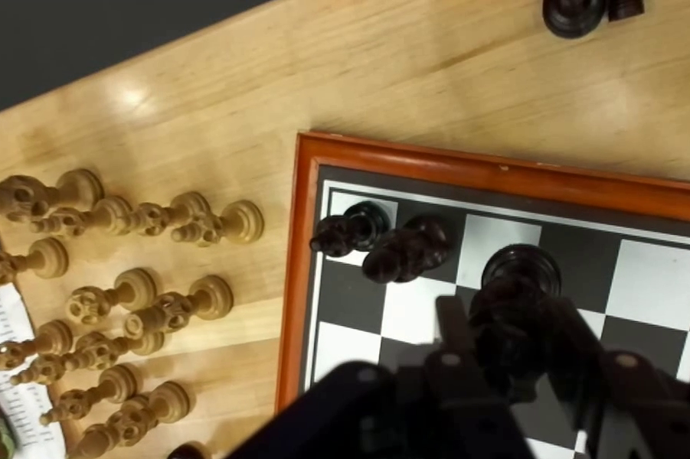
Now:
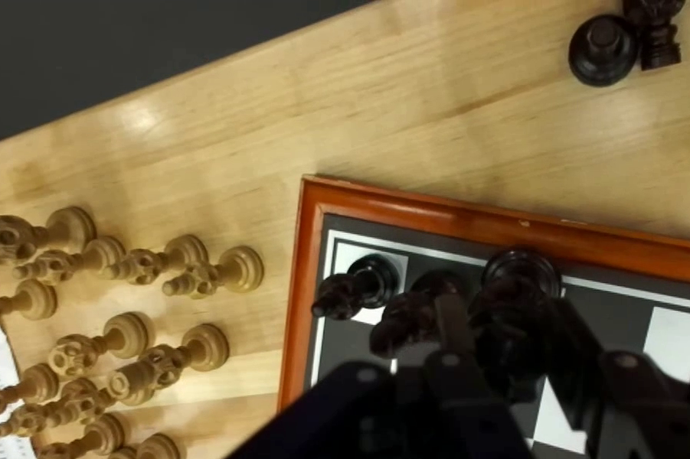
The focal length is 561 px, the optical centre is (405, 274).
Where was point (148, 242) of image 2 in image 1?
[154, 199]
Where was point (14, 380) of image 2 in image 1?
[30, 335]
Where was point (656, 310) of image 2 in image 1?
[624, 242]
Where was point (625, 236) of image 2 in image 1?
[595, 176]
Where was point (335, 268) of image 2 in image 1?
[330, 214]
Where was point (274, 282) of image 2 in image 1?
[274, 234]
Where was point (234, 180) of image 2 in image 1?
[234, 138]
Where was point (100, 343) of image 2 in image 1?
[112, 296]
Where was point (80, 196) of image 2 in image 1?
[88, 158]
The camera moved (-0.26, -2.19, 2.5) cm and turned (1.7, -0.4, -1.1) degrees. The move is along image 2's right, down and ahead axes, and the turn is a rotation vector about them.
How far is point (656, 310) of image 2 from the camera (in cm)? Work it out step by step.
Same point in image 1: (624, 242)
Lens distortion: small
Corrected for the turn = (624, 242) rotated by (-1.7, 0.4, 1.1) degrees = (629, 263)
Disparity in y = 263 - 310 = -47 px
Pixels from centre = 263 - 274 = -11 px
Depth = (focal length · move down - pixels from centre · move ahead) / disparity = (561 · (-2.19) - (-11) · 2.5) / (-47) = (-1228.59 - (-27.5)) / (-47) = -1201.09 / (-47) = 25.6 cm
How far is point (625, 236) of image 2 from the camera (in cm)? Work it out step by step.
Same point in image 1: (595, 176)
Lens distortion: small
Corrected for the turn = (595, 176) rotated by (-1.7, 0.4, 1.1) degrees = (600, 197)
Disparity in y = 197 - 236 = -39 px
Pixels from centre = 197 - 274 = -77 px
Depth = (focal length · move down - pixels from centre · move ahead) / disparity = (561 · (-2.19) - (-77) · 2.5) / (-39) = (-1228.59 - (-192.5)) / (-39) = -1036.09 / (-39) = 26.6 cm
